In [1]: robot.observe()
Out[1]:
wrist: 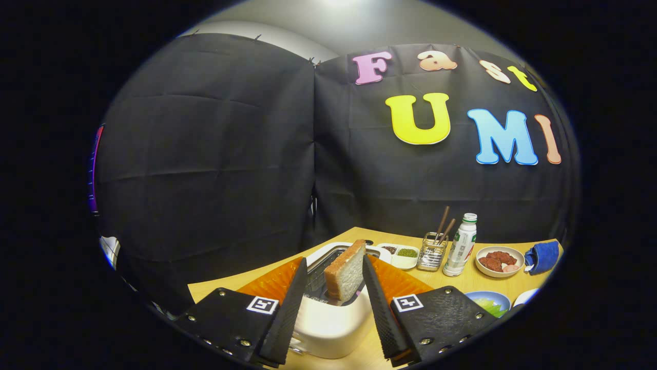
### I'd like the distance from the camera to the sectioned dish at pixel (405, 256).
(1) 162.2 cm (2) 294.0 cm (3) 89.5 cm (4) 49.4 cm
4

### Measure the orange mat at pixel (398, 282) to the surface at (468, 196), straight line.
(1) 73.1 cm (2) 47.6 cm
1

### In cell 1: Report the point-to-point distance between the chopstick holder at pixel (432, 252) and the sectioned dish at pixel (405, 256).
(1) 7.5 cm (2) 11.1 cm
2

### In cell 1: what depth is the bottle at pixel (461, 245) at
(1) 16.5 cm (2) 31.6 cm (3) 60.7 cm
2

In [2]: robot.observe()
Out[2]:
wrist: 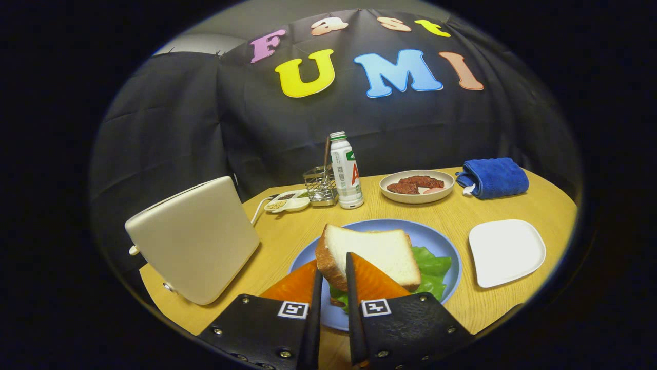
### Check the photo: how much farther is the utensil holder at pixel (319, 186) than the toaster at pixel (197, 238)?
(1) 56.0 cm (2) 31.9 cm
2

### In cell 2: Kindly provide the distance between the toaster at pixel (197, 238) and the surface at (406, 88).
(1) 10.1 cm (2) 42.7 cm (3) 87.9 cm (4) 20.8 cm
3

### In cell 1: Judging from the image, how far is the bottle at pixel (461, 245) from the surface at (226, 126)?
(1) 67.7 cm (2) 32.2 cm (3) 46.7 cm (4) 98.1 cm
4

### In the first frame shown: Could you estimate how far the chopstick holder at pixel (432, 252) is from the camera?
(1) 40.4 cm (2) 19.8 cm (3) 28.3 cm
1

